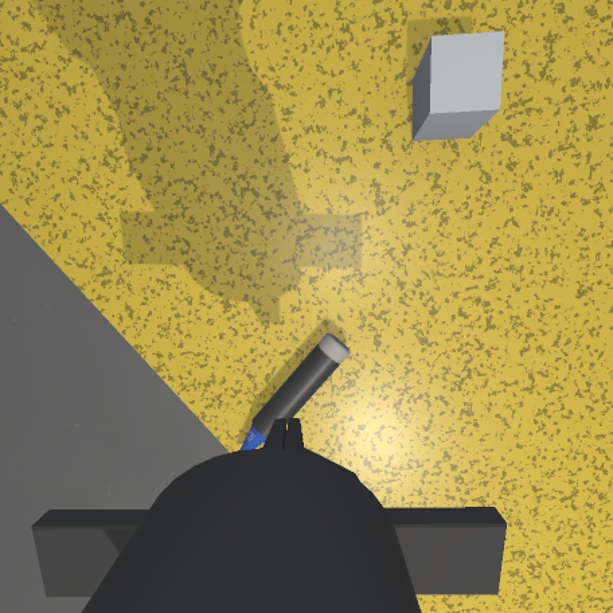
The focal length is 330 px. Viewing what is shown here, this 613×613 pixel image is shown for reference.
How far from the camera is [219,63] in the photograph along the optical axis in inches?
7.13

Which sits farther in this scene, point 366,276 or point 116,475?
point 116,475

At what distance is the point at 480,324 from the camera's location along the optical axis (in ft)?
0.604

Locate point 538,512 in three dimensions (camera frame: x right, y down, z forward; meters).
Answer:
(0.143, 0.128, 0.191)

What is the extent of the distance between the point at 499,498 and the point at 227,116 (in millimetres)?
270

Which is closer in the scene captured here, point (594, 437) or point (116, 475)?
point (594, 437)

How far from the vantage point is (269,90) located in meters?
0.181

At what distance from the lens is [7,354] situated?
0.205 metres

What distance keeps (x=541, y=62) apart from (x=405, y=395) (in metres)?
0.184

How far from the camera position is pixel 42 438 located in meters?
0.208

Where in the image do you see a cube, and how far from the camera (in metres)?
(457, 85), 0.147 metres

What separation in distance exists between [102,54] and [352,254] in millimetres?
167

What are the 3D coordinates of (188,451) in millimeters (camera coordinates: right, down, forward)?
(-74, 93, 203)

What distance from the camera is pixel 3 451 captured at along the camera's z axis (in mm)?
211

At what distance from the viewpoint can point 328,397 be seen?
19.3 cm

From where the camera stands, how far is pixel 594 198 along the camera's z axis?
0.576ft

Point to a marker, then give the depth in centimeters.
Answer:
(297, 389), 17.6 centimeters

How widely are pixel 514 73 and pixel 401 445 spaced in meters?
0.207
